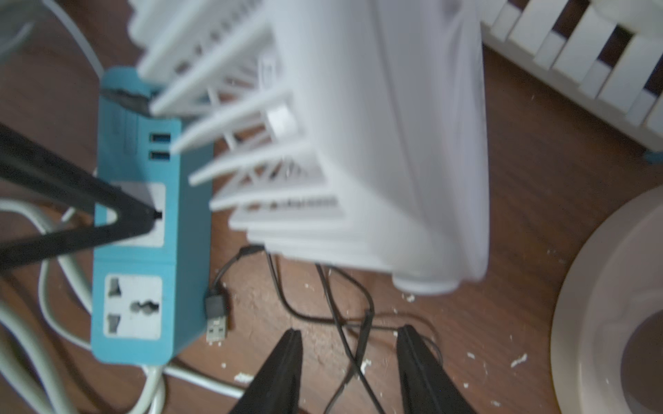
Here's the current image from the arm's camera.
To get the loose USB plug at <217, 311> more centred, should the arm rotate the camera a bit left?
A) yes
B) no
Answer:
A)
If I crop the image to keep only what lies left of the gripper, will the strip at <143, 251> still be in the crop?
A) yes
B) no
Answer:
A)
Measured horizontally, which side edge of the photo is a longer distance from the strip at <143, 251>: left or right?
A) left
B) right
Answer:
B)
